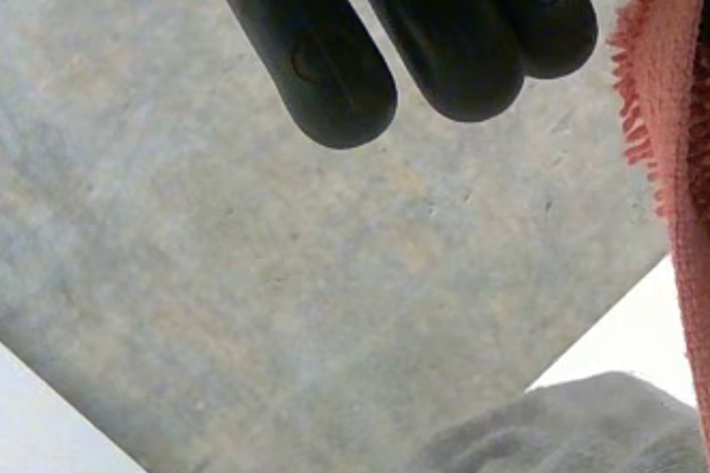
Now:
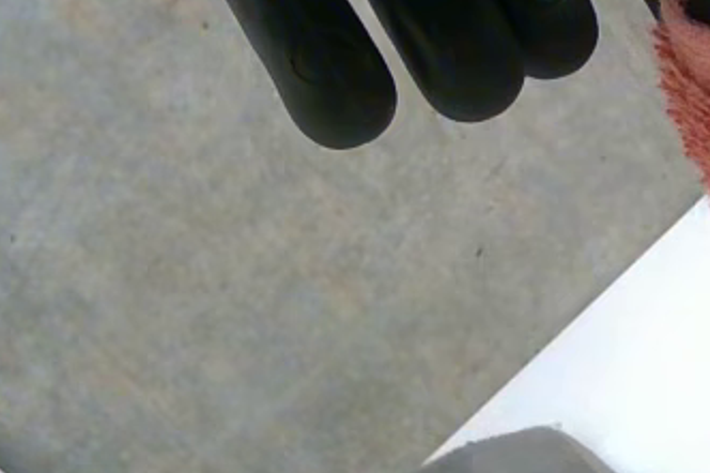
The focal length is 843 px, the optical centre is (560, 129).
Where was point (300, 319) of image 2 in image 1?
[369, 272]
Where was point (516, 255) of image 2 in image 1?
[586, 209]
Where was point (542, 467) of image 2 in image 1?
[614, 406]
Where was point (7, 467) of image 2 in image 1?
[88, 413]
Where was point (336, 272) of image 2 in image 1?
[405, 224]
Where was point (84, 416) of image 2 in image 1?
[160, 364]
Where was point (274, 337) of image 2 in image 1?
[344, 289]
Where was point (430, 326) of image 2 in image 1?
[500, 280]
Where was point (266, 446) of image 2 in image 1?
[337, 399]
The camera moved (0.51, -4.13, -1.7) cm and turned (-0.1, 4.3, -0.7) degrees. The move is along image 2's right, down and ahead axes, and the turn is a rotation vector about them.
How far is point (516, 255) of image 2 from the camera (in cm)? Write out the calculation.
In image 1: (586, 209)
Lens distortion: small
Without the rotation = (586, 209) rotated by (0.1, -4.3, 0.7) degrees = (522, 207)
Parallax in y = 207 − 255 = -48 px
Pixels from centre = 207 − 129 = 78 px
Depth = (focal length × move down − pixels from centre × move ahead) ÷ parallax = (843 × (-4.13) − 78 × (-1.7)) ÷ (-48) = (-3481.59 − (-132.6)) ÷ (-48) = -3348.99 ÷ (-48) = 69.8 cm
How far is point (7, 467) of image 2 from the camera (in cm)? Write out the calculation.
In image 1: (88, 413)
Lens distortion: too large to triangulate
Depth by eye ≈ 61.2 cm
